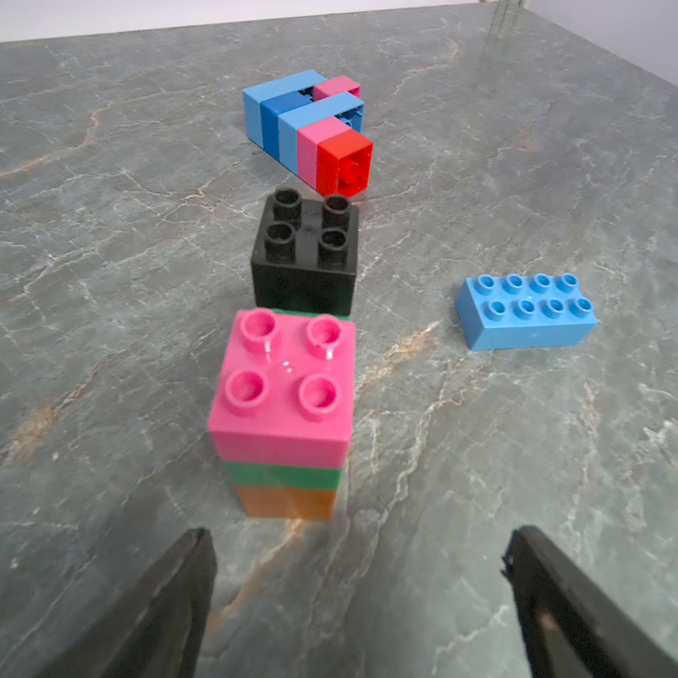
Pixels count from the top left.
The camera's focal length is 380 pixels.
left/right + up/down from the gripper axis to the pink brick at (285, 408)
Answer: 0.016 meters to the left and 0.034 meters up.
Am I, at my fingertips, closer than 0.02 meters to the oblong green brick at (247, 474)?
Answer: Nope.
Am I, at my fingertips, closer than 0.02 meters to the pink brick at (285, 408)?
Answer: Nope.
